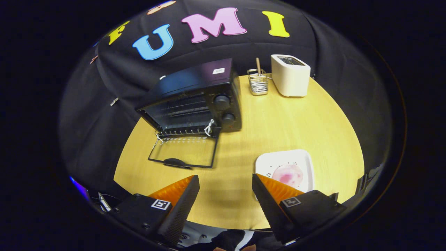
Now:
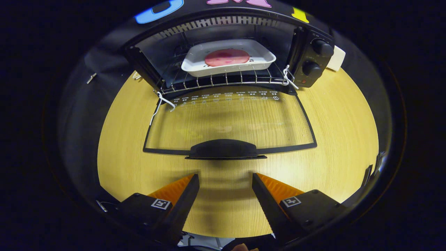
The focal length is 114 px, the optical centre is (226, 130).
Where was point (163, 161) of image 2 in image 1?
[157, 166]
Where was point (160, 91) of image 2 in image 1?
[158, 133]
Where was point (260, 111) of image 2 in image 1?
[201, 146]
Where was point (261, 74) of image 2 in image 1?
[201, 128]
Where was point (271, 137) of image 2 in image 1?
[202, 160]
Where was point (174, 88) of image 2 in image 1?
[164, 132]
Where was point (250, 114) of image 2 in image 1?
[196, 148]
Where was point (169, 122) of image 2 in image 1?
[163, 148]
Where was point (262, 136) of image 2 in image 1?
[198, 160]
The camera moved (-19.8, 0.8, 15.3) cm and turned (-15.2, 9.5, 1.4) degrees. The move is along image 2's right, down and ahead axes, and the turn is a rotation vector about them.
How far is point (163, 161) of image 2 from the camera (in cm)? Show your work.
Same point in image 1: (157, 166)
Lens distortion: too large to triangulate
Depth ≈ 17.8 cm
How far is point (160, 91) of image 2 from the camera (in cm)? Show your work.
Same point in image 1: (158, 133)
Lens distortion: too large to triangulate
Depth ≈ 17.9 cm
